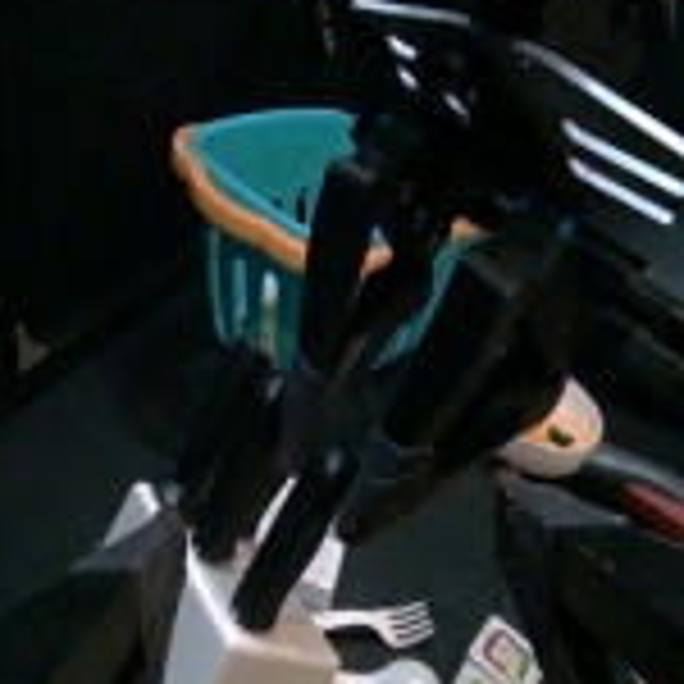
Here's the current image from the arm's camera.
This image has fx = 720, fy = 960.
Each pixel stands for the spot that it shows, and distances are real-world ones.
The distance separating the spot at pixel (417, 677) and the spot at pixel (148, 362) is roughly 0.292 metres.
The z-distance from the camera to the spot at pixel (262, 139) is 0.636 metres.
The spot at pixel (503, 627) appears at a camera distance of 0.416 metres.
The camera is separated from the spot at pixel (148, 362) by 0.569 metres.
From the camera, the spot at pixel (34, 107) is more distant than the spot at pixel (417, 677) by 0.091 metres.
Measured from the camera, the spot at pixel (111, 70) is 0.553 metres away.
